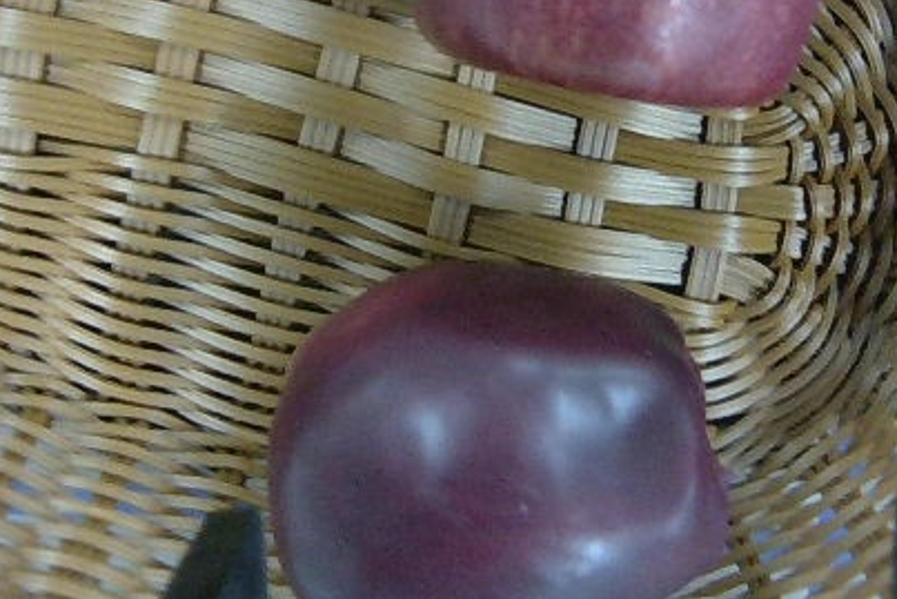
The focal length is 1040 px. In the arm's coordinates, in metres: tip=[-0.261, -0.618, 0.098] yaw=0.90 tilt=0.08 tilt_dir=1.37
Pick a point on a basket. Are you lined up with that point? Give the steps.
Basket: at (123, 110)
Spot straight below the gripper: (567, 509)
Offset right in the picture ≈ -0.088 m
Offset up in the picture ≈ 0.064 m
Picture right, in the arm's axes = (cos(yaw), sin(yaw)) = (cos(0.90), sin(0.90)) = (0.622, 0.783)
Picture up, in the arm's axes = (-sin(yaw), cos(yaw)) = (-0.783, 0.622)
Move = offset right × picture right + offset up × picture up = -0.088 × (0.622, 0.783) + 0.064 × (-0.783, 0.622) = (-0.105, -0.029) m
Target = tip + move = (-0.261, -0.618) + (-0.105, -0.029) = (-0.366, -0.647) m
Length of the move = √((-0.105)² + (-0.029)²) = 0.109 m
Lined up (within 0.02 m)? 0.109 ≥ 0.02, so no
